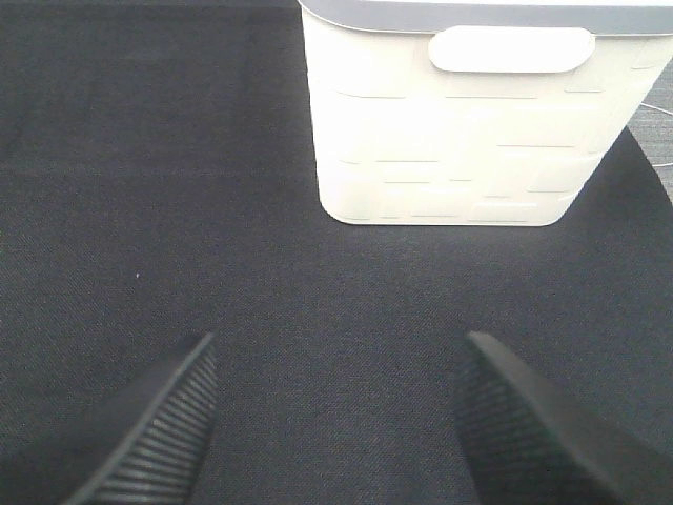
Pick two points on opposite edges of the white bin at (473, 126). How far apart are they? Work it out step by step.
Actual size ≈ 21.3 cm
Edge pixels: (311, 113), (633, 113)
Size in pixels = 633 − 311 = 322 px
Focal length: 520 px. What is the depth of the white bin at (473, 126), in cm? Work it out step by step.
Depth = focal length × actual size ÷ size in pixels = 520 × 21.3 ÷ 322 = 34.4 cm
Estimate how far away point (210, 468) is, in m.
0.328
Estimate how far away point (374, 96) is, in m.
0.335
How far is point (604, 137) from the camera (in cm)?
36.4
